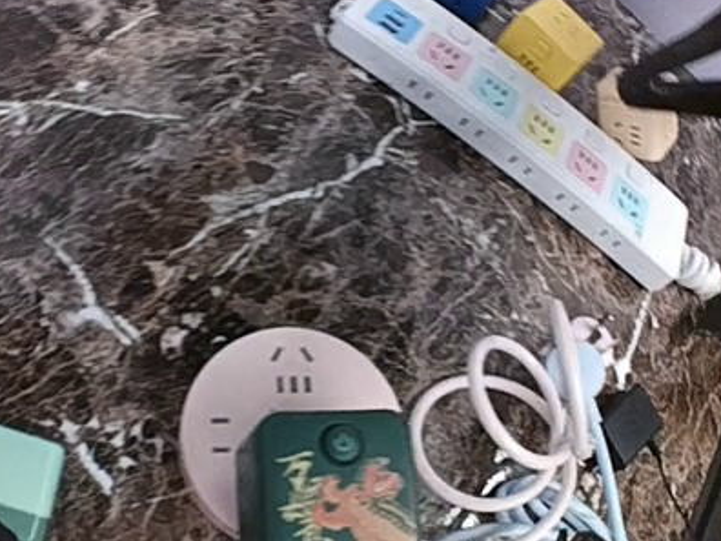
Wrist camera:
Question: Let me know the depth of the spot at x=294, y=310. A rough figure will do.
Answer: 32 centimeters

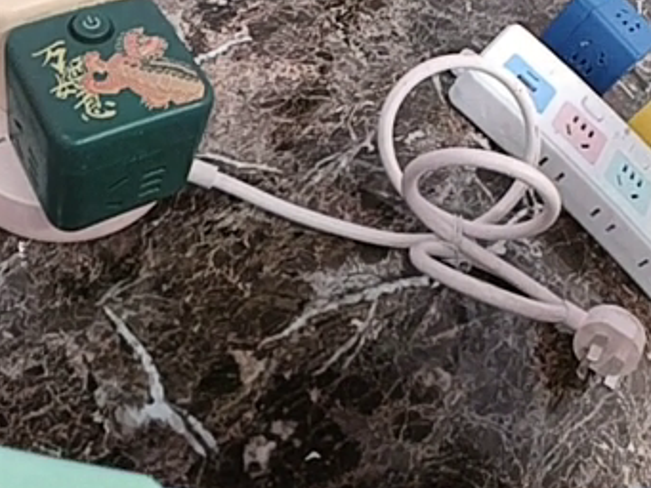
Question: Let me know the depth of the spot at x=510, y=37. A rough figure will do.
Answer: 38 centimeters

